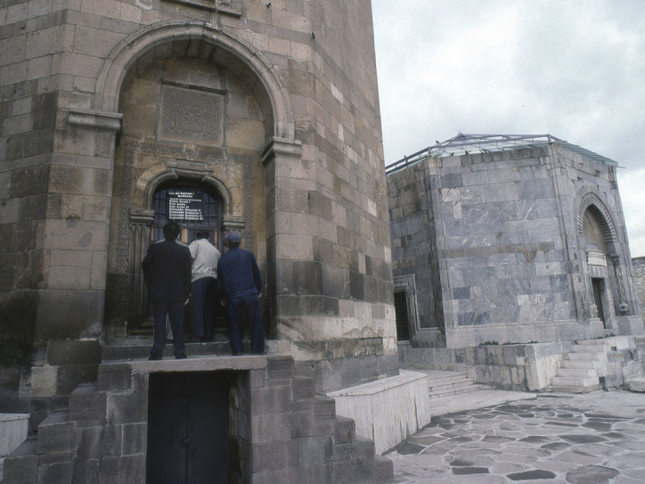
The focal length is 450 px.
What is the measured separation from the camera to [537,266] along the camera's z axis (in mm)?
14193

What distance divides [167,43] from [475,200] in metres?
11.1

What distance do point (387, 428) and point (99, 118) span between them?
19.1ft

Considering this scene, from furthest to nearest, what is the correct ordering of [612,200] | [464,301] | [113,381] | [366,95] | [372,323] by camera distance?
[612,200]
[464,301]
[366,95]
[372,323]
[113,381]

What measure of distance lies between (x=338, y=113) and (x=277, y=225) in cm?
281

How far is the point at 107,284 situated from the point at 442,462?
192 inches

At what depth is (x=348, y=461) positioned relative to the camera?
4756mm

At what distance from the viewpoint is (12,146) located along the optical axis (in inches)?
231

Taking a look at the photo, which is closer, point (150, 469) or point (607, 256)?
point (150, 469)

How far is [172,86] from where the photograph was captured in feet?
23.0

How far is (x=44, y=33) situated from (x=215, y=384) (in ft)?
17.4

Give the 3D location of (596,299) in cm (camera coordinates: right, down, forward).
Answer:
(958, 203, 1607)

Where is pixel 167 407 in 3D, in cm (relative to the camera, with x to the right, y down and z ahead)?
(-179, 192, 518)

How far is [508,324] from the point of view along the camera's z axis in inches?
547

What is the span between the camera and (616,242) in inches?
655

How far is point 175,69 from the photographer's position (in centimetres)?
703

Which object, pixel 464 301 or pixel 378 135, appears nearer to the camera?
pixel 378 135

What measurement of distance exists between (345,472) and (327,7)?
7784 mm

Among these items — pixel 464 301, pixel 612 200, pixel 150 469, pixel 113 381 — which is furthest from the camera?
pixel 612 200

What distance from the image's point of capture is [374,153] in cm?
964

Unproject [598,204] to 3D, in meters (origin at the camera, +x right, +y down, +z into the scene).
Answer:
(9.74, -1.32, 16.22)

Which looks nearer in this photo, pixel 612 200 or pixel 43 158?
pixel 43 158

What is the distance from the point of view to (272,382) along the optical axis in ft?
15.2
